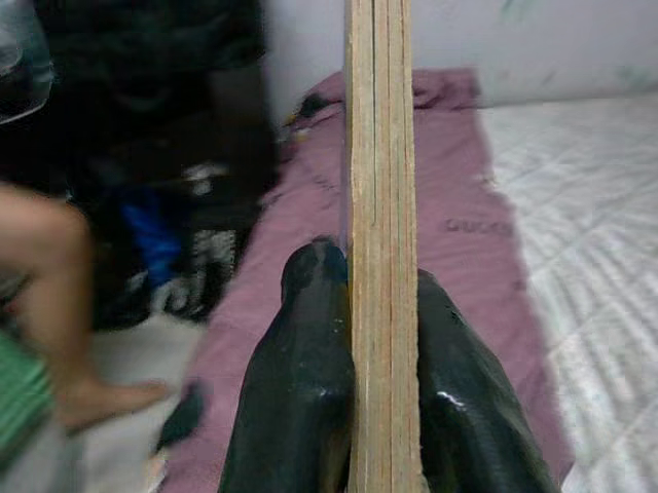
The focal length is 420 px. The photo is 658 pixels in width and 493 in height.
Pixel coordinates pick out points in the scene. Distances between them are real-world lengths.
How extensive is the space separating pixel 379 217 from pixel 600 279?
23.64 inches

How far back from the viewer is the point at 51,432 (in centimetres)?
96.0

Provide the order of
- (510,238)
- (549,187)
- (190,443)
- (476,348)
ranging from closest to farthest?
(476,348) < (190,443) < (510,238) < (549,187)

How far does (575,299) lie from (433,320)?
1.800ft

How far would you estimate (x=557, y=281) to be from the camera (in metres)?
0.56

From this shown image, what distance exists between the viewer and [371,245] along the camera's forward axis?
0.219ft

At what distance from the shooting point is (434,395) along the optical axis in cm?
6.0

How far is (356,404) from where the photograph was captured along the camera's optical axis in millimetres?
62

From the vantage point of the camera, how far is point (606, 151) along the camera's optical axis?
864 millimetres

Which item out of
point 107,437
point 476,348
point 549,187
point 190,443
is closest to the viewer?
point 476,348

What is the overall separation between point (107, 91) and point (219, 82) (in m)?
0.24

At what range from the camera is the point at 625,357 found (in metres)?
0.45

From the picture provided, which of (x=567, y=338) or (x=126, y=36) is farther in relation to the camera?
(x=126, y=36)

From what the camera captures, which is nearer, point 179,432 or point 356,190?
point 356,190

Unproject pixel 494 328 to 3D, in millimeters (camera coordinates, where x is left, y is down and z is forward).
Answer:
(-188, 96, 482)

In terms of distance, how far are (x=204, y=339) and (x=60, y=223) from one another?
47.4 centimetres

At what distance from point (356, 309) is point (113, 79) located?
1.02 meters

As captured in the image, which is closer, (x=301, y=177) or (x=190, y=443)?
(x=190, y=443)

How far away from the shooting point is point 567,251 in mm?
612

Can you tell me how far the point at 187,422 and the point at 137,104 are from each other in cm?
74.3

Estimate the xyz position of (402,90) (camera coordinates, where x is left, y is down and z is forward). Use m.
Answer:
(-0.013, -0.028, 0.075)

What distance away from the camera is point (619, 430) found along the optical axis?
1.269 feet

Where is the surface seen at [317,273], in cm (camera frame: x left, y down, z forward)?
(0.3, 0.6, 8.1)
